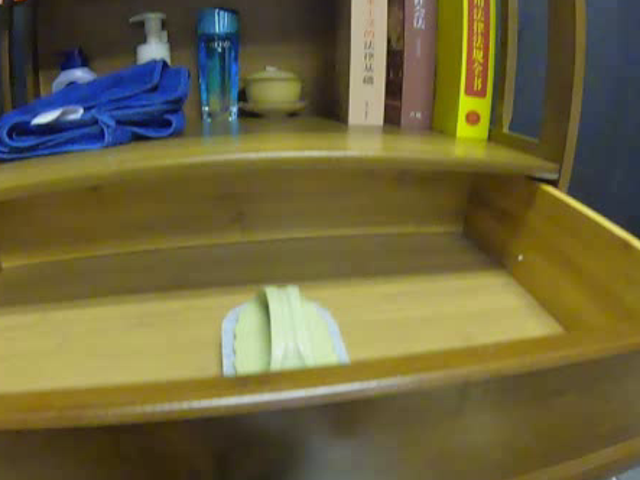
Q: Can you tell how far the towel at pixel [90, 114] is from the camera? A rough figure will do. Reply in plain English.
A: It's roughly 39 cm from the lens.
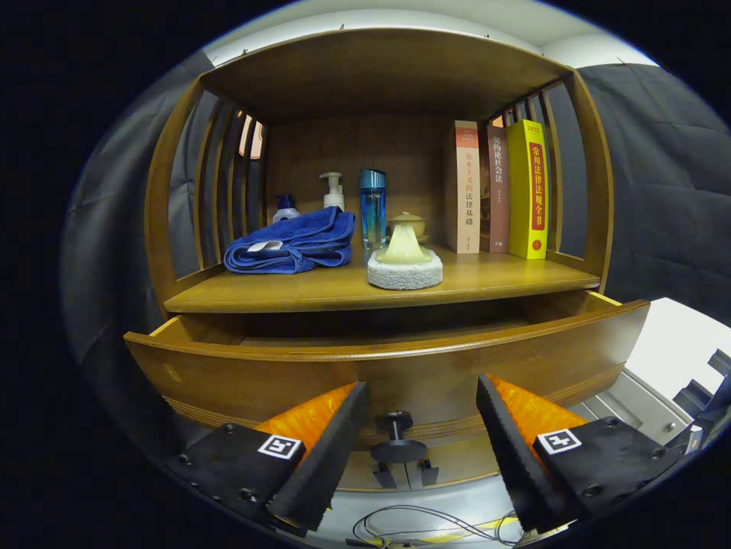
Q: Can you tell how far the point at [431, 290] is from the camera? A rough figure will do. Reply in plain English.
A: It's roughly 22 cm from the lens.
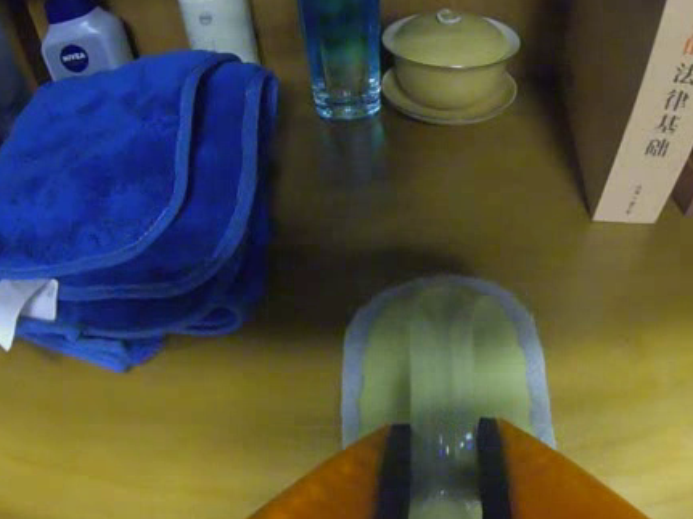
Q: Can you tell how far the lidded cup at pixel [452, 58] is from the camera? A rough figure will do. Reply in plain English.
A: It's roughly 28 cm from the lens.
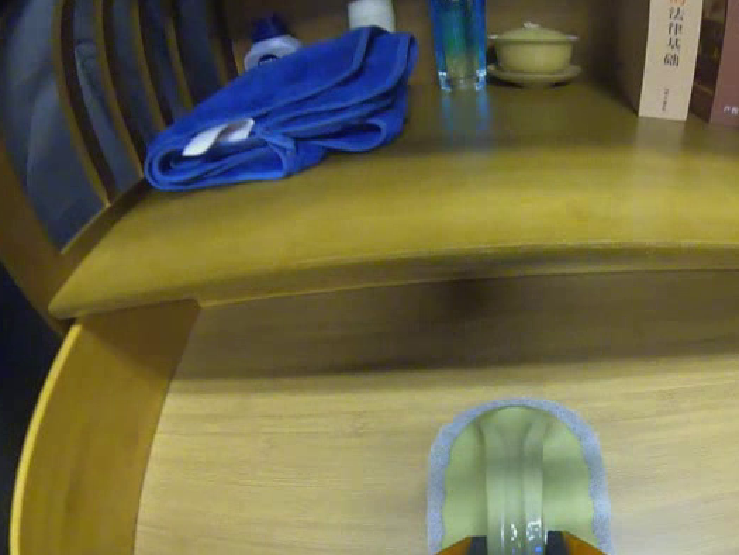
Q: Can you tell how far the folded blue towel at pixel [287, 111] is from the camera? A rough figure will do. Reply in plain English.
A: It's roughly 28 cm from the lens.
